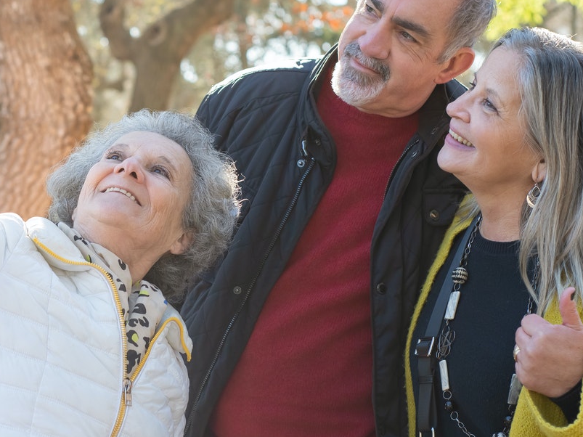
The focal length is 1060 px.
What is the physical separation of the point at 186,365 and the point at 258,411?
39cm

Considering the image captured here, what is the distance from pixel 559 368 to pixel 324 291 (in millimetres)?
929

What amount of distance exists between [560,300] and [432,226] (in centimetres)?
78

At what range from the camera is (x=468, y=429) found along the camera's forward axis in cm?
276

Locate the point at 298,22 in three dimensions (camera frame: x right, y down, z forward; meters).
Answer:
(0.09, -2.86, 15.53)

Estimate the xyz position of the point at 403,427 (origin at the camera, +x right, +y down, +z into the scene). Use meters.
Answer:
(0.30, 0.57, 2.96)

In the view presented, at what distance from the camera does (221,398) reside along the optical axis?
3.20m

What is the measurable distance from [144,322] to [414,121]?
50.1 inches

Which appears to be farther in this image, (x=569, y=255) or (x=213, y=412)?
(x=213, y=412)

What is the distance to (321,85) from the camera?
347 cm

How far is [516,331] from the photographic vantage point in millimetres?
2573

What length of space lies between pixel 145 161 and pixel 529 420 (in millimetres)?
1144

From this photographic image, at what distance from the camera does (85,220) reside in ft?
8.58

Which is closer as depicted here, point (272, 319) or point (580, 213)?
point (580, 213)

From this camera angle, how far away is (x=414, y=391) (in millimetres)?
2858

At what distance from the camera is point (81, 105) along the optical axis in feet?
17.8

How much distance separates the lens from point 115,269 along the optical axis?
2.53m

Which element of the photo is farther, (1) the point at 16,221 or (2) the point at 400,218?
(2) the point at 400,218

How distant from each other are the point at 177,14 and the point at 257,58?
32.6ft

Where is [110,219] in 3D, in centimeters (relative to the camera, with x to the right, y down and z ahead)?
(-44, 0, 258)

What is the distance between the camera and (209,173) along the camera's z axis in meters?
2.92
